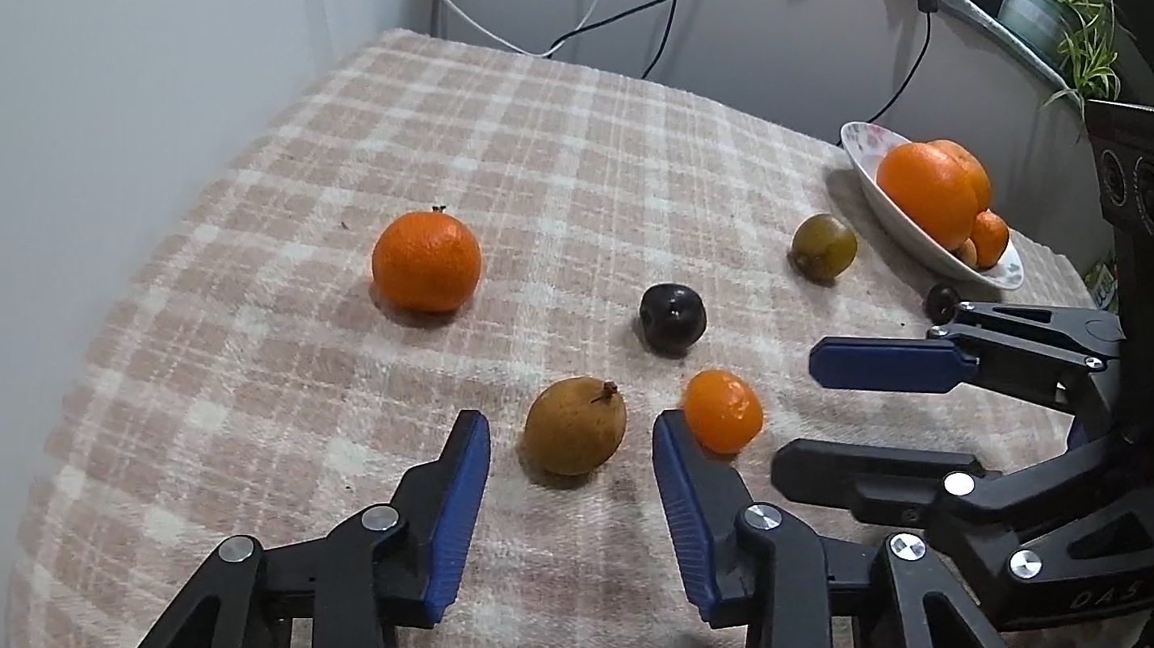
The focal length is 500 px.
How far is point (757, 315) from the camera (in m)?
0.205
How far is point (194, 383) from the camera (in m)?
0.126
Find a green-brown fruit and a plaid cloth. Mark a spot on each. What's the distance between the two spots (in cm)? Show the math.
Green-brown fruit: pixel (574, 428), depth ≈ 12.7 cm
Plaid cloth: pixel (247, 391), depth ≈ 13.0 cm
Gap in the image plane ≈ 10.3 cm
Depth gap = 13.0 - 12.7 = 0.3 cm
Straight-line distance = √(gap in the image plane² + depth gap²) = √(10.3² + 0.3²) = 10.3 cm
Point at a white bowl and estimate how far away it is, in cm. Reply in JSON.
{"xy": [866, 144], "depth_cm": 32.4}
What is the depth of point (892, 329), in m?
0.221
